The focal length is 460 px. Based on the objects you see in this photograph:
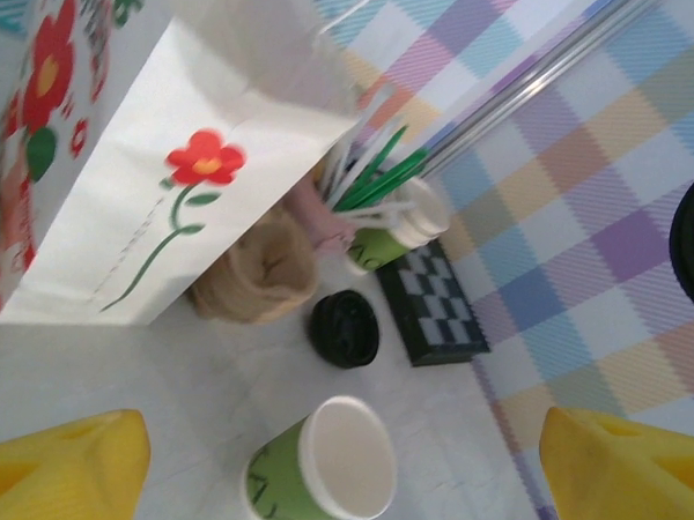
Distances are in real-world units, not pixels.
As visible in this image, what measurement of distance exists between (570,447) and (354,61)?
0.677m

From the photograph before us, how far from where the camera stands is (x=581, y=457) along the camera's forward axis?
8.0cm

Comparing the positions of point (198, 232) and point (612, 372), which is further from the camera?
point (612, 372)

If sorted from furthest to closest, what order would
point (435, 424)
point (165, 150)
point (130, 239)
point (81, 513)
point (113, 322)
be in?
point (435, 424) > point (113, 322) > point (130, 239) > point (165, 150) > point (81, 513)

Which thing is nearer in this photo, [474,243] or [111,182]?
[111,182]

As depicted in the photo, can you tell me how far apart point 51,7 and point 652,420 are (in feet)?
2.740

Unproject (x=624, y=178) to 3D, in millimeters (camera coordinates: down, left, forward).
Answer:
(-129, -438, 719)

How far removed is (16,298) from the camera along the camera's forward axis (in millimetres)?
293

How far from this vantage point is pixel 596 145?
753 mm

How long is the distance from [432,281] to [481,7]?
1.368ft

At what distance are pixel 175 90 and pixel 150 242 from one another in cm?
11.8

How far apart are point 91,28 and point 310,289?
0.873ft

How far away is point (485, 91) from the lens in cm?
83.2

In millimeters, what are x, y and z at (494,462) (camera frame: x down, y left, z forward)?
(296, -215, 661)

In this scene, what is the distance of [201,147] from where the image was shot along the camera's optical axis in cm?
22.8

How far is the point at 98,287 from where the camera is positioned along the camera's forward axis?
0.306 meters

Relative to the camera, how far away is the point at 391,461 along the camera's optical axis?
0.356m

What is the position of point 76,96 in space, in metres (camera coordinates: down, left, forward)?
(-0.088, 0.146, 0.241)

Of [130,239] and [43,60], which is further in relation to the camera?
[43,60]

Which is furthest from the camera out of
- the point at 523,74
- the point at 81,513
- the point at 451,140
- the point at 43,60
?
the point at 451,140

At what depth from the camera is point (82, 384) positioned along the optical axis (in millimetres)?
330

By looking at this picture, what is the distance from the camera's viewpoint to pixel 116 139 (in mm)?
208

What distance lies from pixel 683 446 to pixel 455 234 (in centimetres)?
85.0
